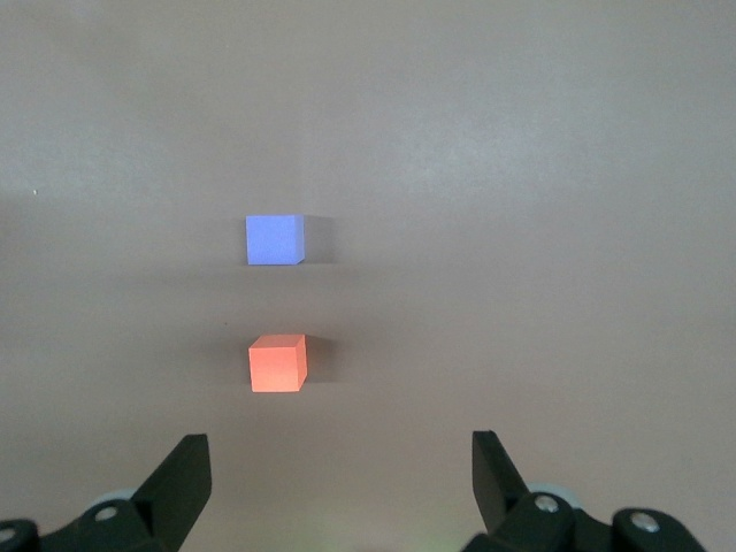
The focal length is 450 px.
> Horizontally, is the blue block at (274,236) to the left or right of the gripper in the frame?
Left
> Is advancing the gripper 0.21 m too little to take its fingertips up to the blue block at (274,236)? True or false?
True
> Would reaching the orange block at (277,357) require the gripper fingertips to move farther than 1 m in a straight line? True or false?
False
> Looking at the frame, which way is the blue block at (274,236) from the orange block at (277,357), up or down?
Up
